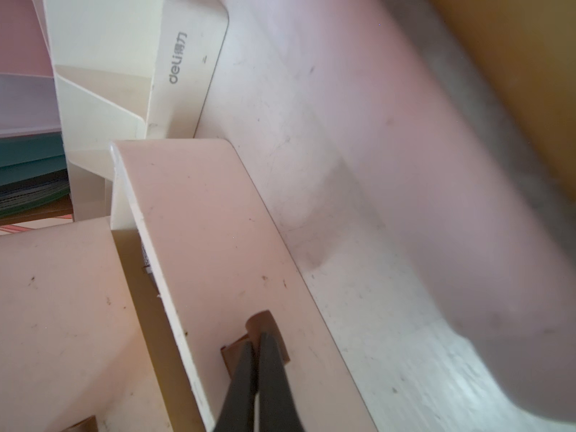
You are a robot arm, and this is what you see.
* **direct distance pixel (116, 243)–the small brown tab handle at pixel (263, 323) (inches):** 5.7
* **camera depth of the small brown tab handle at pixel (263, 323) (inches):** 3.8
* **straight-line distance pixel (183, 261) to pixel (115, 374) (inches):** 3.7
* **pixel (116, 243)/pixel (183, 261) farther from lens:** pixel (116, 243)
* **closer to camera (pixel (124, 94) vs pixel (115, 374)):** pixel (115, 374)
